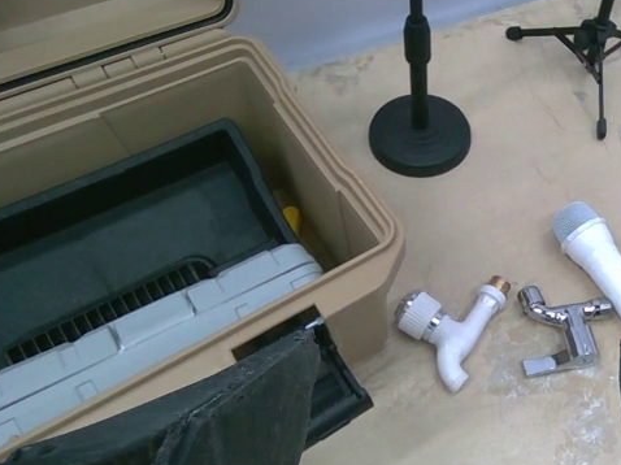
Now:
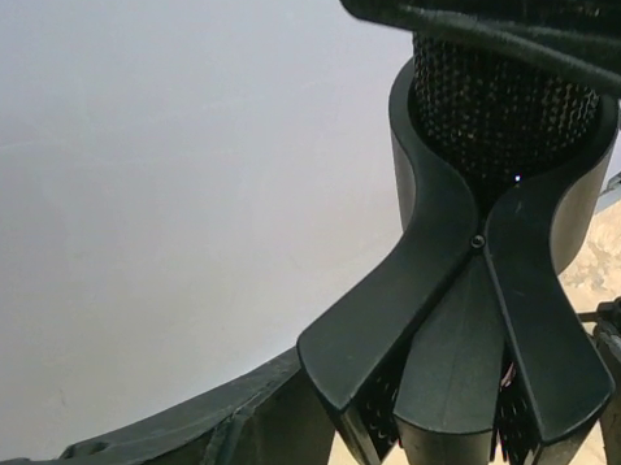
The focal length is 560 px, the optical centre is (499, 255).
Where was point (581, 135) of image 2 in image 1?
moved
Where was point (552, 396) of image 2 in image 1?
moved
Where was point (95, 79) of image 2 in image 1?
out of view
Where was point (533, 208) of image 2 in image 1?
out of view
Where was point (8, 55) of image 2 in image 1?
out of view
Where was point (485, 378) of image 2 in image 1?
out of view
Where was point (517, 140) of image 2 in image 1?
out of view
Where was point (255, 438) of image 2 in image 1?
on the gripper
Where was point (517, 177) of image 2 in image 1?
out of view
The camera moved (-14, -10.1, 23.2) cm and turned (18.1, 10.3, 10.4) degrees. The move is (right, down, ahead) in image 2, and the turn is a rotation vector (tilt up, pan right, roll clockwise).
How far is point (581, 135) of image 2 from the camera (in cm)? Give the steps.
Same point in image 1: it moved, so can't triangulate
Depth by eye ≈ 11.0 cm
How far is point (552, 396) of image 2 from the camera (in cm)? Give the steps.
Same point in image 1: it moved, so can't triangulate
Depth by eye ≈ 8.6 cm
